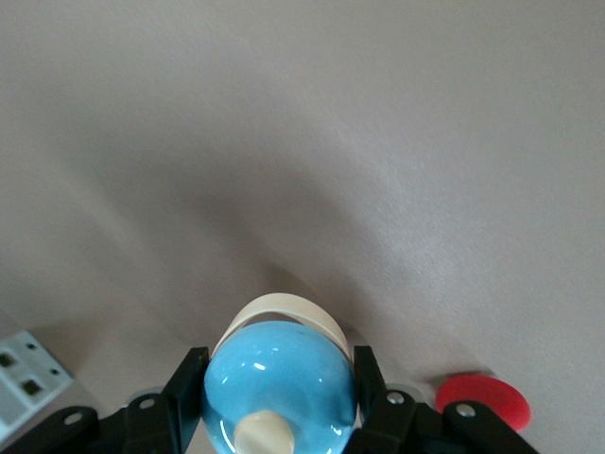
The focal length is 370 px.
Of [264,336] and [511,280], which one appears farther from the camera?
[511,280]

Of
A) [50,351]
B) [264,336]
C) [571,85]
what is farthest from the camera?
[50,351]

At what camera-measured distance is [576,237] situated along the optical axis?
17.1 cm

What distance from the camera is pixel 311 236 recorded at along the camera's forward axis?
17.6 centimetres

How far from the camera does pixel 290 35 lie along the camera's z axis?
0.168m

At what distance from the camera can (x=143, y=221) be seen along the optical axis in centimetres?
17.8

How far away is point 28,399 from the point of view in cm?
16.1

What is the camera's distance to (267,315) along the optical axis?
0.498 ft

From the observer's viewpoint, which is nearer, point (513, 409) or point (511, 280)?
point (513, 409)

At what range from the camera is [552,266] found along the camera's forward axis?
173 millimetres

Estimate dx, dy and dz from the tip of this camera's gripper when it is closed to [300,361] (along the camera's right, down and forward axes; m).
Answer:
(0.009, -0.014, -0.038)

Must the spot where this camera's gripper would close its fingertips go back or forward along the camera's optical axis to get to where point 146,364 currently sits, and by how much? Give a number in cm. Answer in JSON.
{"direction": "forward", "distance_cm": 2.0}

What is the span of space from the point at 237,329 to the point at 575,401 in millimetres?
168

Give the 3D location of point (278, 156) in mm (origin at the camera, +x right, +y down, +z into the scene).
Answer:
(-12, -34, 173)

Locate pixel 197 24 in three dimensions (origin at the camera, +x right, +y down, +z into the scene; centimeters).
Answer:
(-5.0, -9.5, 16.9)

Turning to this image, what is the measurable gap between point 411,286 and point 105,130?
16.5cm

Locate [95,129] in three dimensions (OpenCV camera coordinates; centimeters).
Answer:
(-10.0, -4.8, 17.5)

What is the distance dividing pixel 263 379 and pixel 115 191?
11.7 cm

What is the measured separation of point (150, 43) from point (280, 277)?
12.6cm

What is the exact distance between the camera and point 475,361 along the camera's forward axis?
7.01 inches

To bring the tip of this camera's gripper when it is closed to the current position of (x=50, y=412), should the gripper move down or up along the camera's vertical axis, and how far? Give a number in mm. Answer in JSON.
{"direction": "down", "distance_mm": 36}

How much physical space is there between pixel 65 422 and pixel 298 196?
0.119 meters

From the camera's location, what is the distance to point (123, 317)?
0.182 metres

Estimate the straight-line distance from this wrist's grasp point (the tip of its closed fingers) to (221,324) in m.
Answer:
0.037

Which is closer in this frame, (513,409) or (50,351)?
(513,409)

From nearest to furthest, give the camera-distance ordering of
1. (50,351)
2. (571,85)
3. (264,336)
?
(264,336)
(571,85)
(50,351)

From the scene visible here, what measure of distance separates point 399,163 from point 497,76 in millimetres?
59
